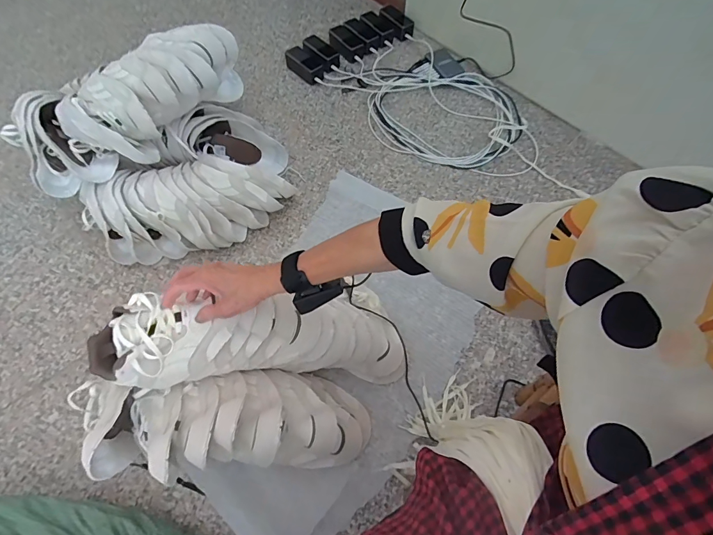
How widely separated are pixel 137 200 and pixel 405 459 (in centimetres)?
74.2

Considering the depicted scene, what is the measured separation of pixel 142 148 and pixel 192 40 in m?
0.25

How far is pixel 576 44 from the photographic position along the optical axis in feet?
3.41

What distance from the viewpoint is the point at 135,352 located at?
0.51 meters

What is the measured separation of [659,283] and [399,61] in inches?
46.39

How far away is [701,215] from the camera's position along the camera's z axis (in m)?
0.19

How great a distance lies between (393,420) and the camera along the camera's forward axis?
0.70 metres

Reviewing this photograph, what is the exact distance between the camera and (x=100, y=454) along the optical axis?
552mm

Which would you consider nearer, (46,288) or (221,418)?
(221,418)

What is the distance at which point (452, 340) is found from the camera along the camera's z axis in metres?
0.77

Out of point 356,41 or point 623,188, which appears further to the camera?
point 356,41

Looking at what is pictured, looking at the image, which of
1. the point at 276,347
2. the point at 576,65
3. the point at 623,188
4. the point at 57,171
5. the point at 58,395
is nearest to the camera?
the point at 623,188

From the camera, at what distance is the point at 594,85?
43.72 inches

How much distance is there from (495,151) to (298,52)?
2.166ft

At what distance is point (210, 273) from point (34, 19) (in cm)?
144.6

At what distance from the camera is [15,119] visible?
78.9cm

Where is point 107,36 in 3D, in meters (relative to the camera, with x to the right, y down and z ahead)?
(-0.815, -0.756, 1.231)

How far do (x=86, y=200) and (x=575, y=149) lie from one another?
1.21m

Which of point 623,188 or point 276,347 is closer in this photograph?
point 623,188

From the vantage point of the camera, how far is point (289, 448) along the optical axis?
0.59 meters

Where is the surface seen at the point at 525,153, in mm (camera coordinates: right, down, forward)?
(454, -306, 1010)

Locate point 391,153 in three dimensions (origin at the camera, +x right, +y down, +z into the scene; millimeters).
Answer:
(94, -307, 1013)

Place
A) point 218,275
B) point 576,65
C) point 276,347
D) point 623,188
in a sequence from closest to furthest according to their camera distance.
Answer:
point 623,188 → point 218,275 → point 276,347 → point 576,65
